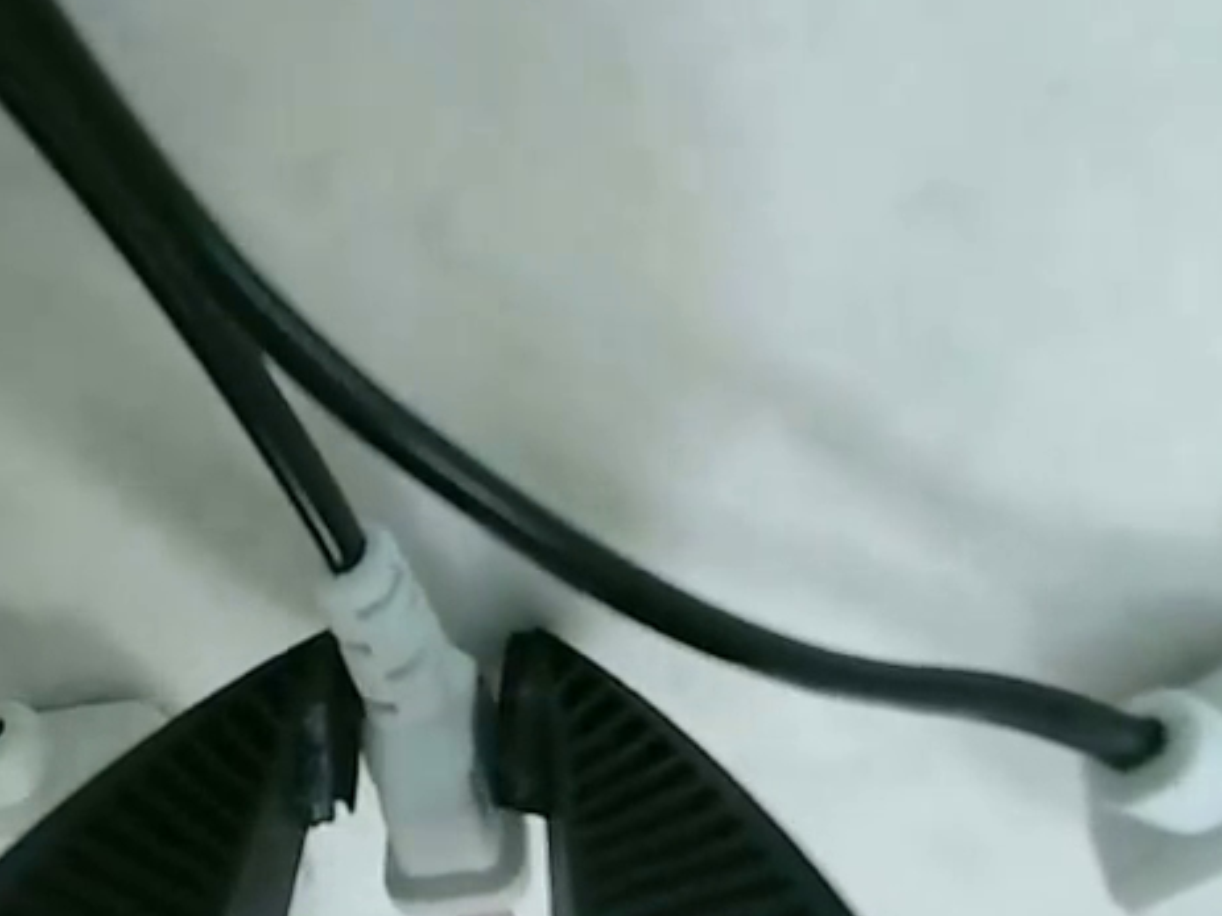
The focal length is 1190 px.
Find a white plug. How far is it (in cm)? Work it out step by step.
Pixel: (452, 846)
Endpoints: (366, 752), (486, 724)
Apparent size = sqrt((486 - 366)^2 + (752 - 724)^2) = 123 px
Real size ≈ 1.3 cm
Depth = focal length * real size / apparent size = 1190 * 1.3 / 123 = 12.6 cm
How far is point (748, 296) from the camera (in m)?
0.090
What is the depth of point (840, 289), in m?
0.088
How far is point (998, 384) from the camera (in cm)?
9.1
